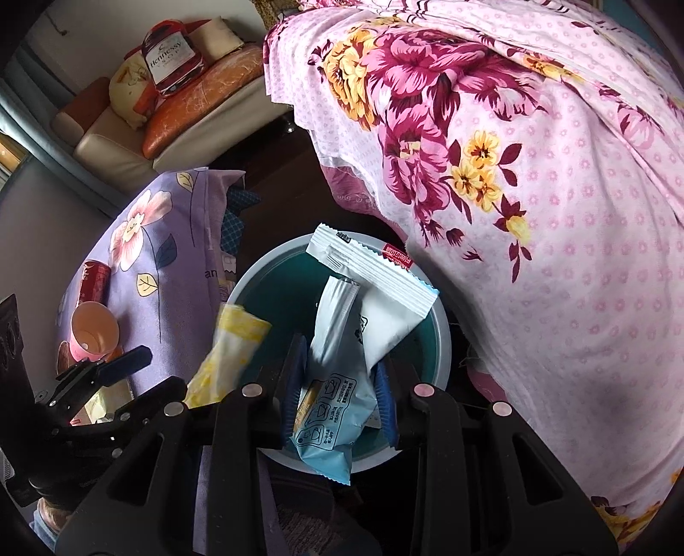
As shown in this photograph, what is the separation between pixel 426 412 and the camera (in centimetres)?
6.9

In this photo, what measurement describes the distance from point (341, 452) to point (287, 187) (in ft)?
3.254

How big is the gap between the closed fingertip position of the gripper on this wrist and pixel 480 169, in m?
0.135

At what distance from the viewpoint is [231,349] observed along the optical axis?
0.209 metres

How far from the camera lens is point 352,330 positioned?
105mm

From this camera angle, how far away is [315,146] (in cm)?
44.2

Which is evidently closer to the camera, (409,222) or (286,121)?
(409,222)

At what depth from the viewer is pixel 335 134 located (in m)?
0.344

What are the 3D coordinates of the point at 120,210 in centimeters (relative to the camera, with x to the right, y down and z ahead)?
(-95.5, -29.0, 83.2)

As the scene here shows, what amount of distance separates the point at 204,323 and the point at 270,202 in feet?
2.610

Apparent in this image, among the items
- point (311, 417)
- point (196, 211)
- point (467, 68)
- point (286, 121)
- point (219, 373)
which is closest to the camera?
point (311, 417)

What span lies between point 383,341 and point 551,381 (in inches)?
6.25

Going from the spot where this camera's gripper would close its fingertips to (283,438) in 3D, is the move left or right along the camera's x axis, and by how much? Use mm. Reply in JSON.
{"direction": "left", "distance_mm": 17}

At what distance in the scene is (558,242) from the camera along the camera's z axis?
0.336ft

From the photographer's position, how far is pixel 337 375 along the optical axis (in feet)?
0.358

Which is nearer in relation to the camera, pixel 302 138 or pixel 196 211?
pixel 196 211

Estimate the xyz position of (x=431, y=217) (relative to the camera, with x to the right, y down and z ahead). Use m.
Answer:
(0.078, -0.049, 0.206)

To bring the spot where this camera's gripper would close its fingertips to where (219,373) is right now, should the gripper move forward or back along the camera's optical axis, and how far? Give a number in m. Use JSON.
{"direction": "forward", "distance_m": 0.071}

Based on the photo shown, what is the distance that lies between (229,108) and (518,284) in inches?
41.57

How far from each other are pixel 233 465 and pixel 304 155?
1.119m

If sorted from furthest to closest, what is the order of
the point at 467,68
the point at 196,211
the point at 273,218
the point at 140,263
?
the point at 273,218
the point at 196,211
the point at 140,263
the point at 467,68

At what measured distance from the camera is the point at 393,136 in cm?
20.1

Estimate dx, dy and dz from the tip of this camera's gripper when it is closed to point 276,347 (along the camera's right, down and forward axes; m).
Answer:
(-0.081, 0.057, 0.198)

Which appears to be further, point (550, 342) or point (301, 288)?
point (301, 288)

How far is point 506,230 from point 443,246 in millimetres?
82

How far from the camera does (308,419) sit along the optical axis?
110 millimetres

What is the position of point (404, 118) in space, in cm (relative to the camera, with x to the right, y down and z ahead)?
(5.3, -12.5, 17.7)
